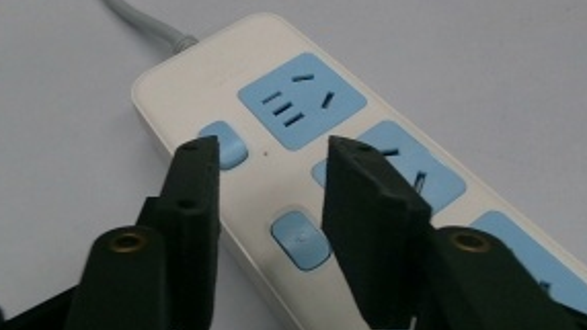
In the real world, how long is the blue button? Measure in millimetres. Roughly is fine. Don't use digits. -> Eighteen millimetres
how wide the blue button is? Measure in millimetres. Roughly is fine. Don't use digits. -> Eleven millimetres
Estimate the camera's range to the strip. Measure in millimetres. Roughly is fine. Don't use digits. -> One hundred fifty-two millimetres
